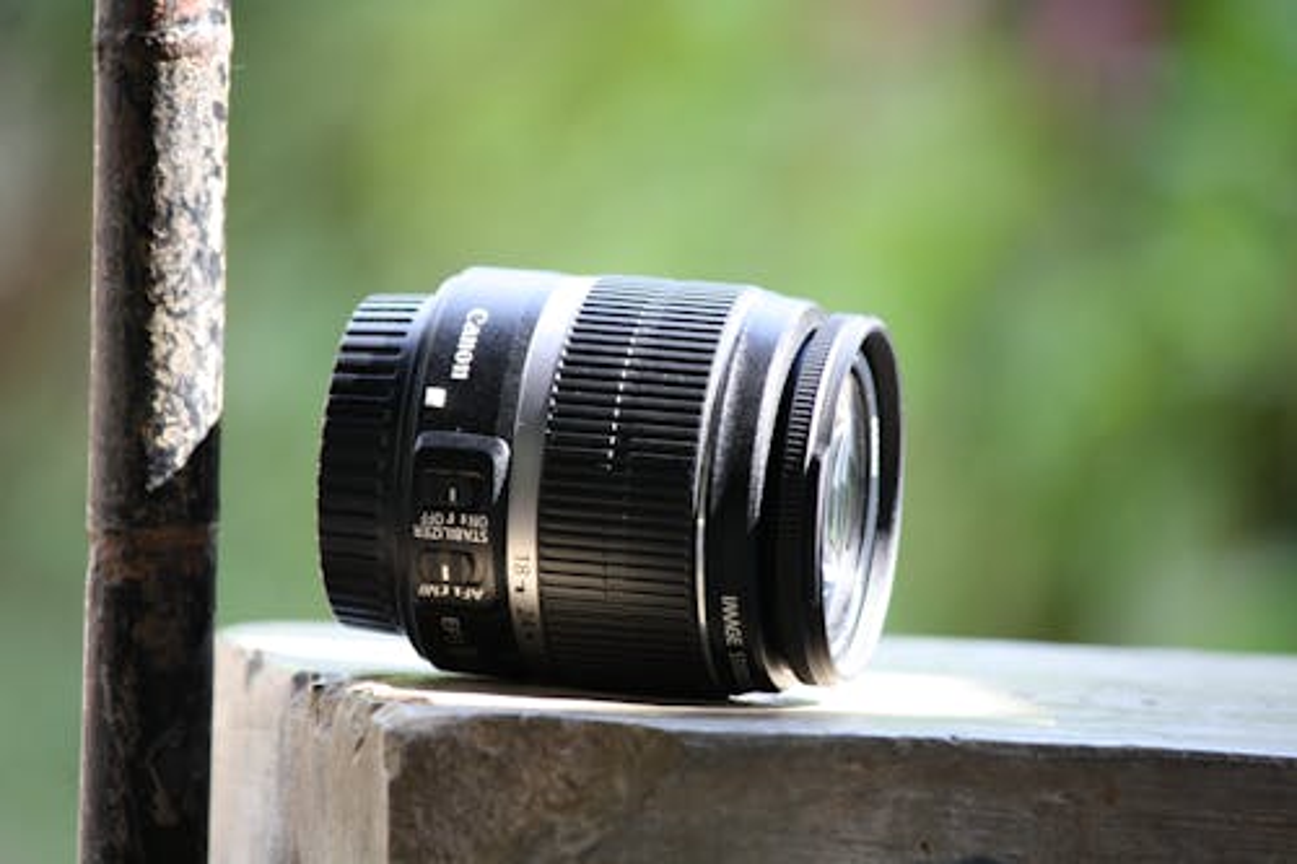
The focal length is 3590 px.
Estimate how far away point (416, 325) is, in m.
0.606
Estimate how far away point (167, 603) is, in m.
0.599
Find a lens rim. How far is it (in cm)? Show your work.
Position in the image: (810, 496)
Opposite edges: (818, 683), (846, 317)
Size in the image = √((846 − 818)² + (683 − 317)²) = 367 px
Actual size ≈ 6.1 cm
Depth = focal length × actual size ÷ size in the image = 3590 × 6.1 ÷ 367 = 59.7 cm
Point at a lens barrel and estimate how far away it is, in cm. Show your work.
Position in the image: (616, 481)
Opposite edges: (320, 455), (896, 507)
Size in the image = √((896 − 320)² + (507 − 455)²) = 578 px
Actual size ≈ 9.6 cm
Depth = focal length × actual size ÷ size in the image = 3590 × 9.6 ÷ 578 = 59.6 cm
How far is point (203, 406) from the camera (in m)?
0.599
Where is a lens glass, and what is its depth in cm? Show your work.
Position in the image: (844, 515)
Opposite edges: (836, 657), (852, 374)
Size in the image = √((852 − 836)² + (657 − 374)²) = 283 px
Actual size ≈ 4.9 cm
Depth = focal length × actual size ÷ size in the image = 3590 × 4.9 ÷ 283 = 62.2 cm
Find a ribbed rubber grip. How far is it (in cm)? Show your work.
Position in the image: (626, 486)
Opposite edges: (610, 683), (647, 284)
Size in the image = √((647 − 610)² + (683 − 284)²) = 401 px
Actual size ≈ 6.6 cm
Depth = focal length × actual size ÷ size in the image = 3590 × 6.6 ÷ 401 = 59.1 cm
